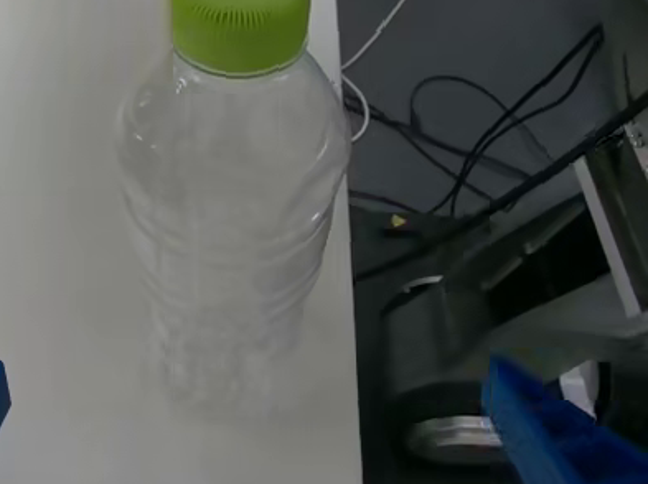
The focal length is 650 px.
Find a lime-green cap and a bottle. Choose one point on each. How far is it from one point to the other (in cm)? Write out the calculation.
Lime-green cap: at (220, 9), depth ≈ 13.3 cm
Bottle: at (231, 173), depth ≈ 15.8 cm
Gap across the image ≈ 3.3 cm
Depth gap = 15.8 − 13.3 = 2.5 cm
Straight-line distance = √(gap across the image² + depth gap²) = √(3.3² + 2.5²) = 4.1 cm
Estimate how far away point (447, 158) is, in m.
1.386
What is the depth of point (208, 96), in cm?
14.7
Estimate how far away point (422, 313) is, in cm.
71.0
